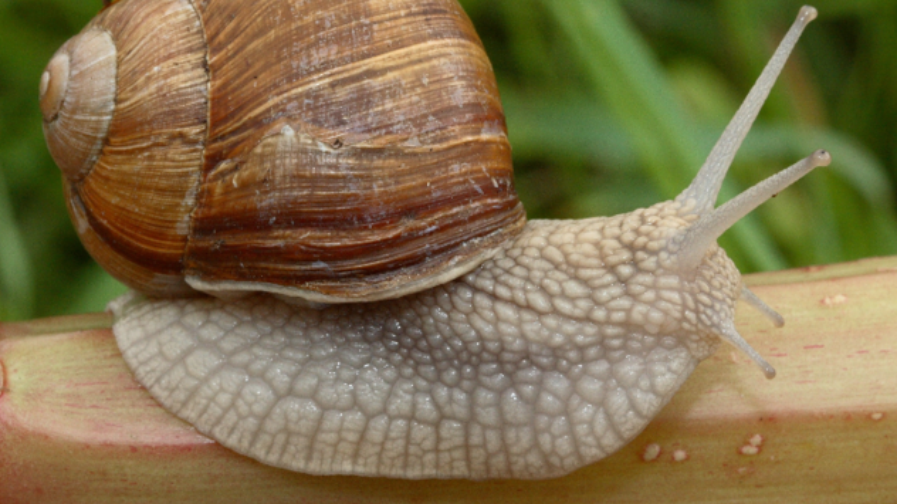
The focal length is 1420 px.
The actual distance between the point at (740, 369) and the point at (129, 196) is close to 5 centimetres.
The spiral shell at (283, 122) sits 12 centimetres from the camera.
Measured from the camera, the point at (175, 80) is 12 centimetres away.
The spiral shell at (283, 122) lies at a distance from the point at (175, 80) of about 1 centimetre.
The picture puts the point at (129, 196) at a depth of 12 centimetres.
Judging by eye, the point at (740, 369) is 11 centimetres from the camera.
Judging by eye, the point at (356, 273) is 12 centimetres from the camera.
